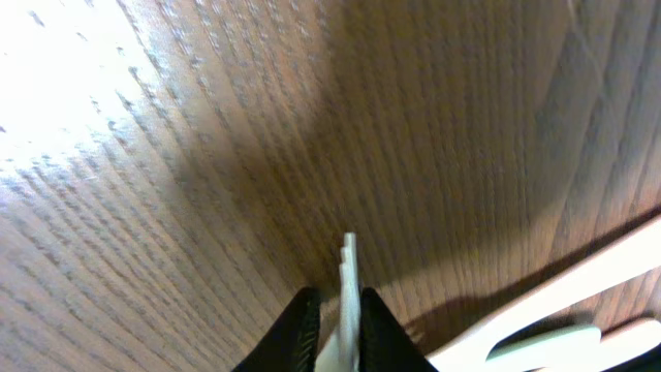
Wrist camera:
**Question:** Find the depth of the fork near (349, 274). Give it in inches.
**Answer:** 3.7

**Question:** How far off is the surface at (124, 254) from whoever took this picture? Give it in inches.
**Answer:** 3.1

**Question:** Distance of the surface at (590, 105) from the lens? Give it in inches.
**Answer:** 3.6

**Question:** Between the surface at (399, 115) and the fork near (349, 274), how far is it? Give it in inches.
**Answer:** 1.8

